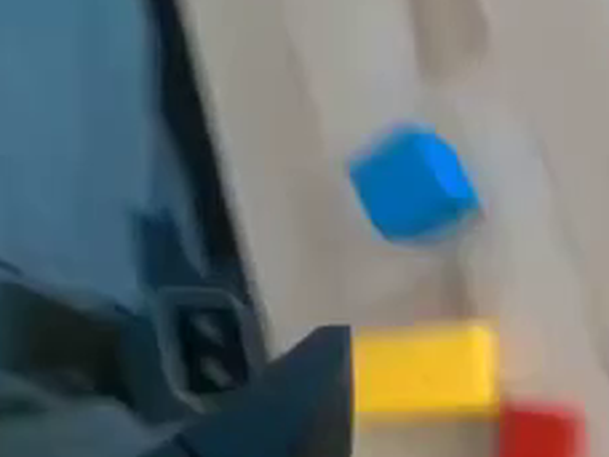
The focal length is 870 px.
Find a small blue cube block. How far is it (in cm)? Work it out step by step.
Position in the image: (404, 172)
Opposite edges: (367, 216), (459, 155)
Size in the image = √((459 − 367)² + (216 − 155)²) = 110 px
Actual size ≈ 4.1 cm
Depth = focal length × actual size / size in the image = 870 × 4.1 / 110 = 32.4 cm
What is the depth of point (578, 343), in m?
0.299
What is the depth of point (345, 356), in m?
0.099
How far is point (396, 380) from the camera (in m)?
0.313
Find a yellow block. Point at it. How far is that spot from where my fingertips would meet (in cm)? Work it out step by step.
Where the fingertips would meet: pixel (516, 356), depth ≈ 10.9 cm
Yellow block: pixel (428, 364), depth ≈ 30.8 cm
Ahead = object depth − fingertip depth = 30.8 − 10.9 = 19.9 cm
Right of the fingertips ≈ -1.2 cm
Down from the fingertips ≈ 3.7 cm
Straight-line distance = √(ahead² + right² + down²) = √(19.9² + (-1.2)² + 3.7²) = 20.3 cm
